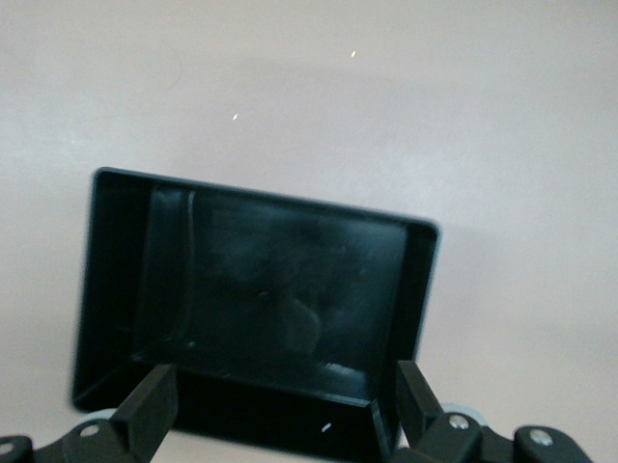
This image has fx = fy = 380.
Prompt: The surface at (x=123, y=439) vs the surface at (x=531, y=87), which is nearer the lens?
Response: The surface at (x=123, y=439)

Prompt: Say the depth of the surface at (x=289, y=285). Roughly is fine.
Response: 43 centimeters

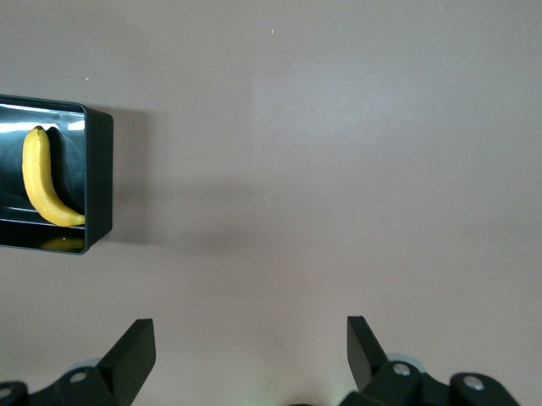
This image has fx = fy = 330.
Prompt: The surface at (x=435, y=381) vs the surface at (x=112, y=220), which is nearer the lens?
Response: The surface at (x=435, y=381)

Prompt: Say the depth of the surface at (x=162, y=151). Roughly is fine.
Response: 59 centimeters

